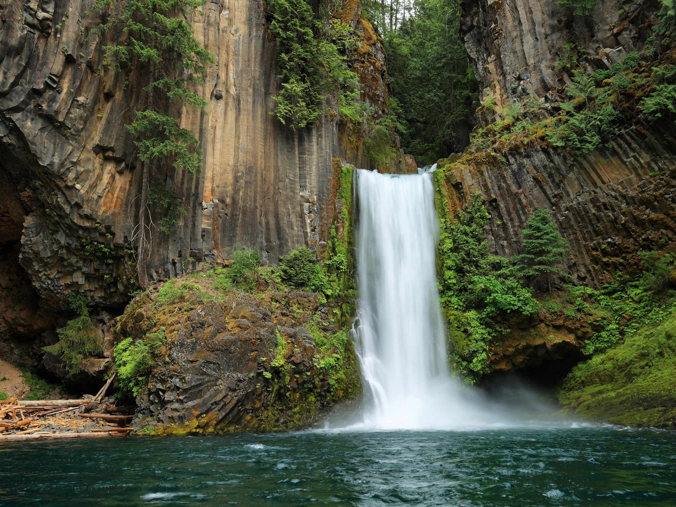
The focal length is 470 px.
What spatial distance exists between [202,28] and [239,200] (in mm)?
7492

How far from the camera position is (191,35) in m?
17.3

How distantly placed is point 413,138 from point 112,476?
99.4 feet

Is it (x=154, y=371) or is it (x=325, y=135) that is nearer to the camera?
(x=154, y=371)

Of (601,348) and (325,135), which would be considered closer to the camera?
(601,348)

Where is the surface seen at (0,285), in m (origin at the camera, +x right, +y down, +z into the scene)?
(-14.05, 1.33, 18.96)

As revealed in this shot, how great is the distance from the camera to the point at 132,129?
16267 millimetres

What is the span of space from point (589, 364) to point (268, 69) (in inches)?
688

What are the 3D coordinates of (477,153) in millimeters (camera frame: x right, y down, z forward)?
(6152, -4396, 20700)

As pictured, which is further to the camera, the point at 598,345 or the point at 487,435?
the point at 598,345

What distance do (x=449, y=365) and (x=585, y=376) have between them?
4498 millimetres

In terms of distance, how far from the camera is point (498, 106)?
23.1 metres

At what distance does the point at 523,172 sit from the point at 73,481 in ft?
61.2

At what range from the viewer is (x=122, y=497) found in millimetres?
5688

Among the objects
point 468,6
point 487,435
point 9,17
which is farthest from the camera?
point 468,6

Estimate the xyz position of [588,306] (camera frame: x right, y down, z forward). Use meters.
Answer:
(9.05, 1.93, 17.14)

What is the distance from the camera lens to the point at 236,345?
42.6ft

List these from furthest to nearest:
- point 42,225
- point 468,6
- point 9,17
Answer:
point 468,6 > point 42,225 > point 9,17

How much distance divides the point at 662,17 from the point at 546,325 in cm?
1135

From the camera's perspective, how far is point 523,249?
18798mm

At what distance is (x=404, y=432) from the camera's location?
12.4 meters

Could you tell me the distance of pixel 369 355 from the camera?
1680cm

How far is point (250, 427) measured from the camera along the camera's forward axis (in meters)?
12.5
